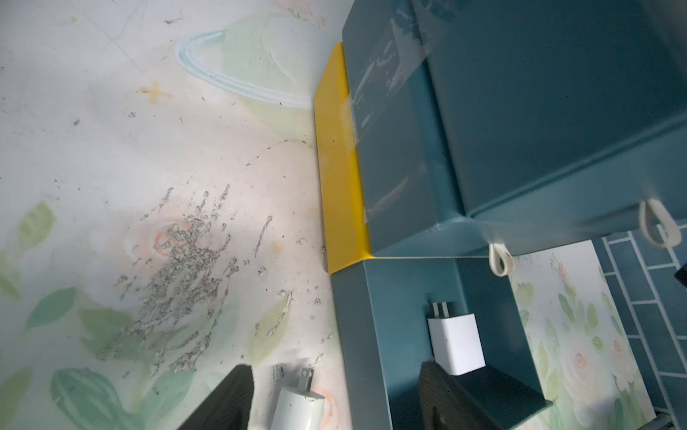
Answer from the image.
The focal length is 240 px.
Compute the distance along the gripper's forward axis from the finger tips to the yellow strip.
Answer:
14.6 cm
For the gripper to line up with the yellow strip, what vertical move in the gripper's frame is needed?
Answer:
3.7 cm up
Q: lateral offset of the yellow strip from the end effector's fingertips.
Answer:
0.5 cm right
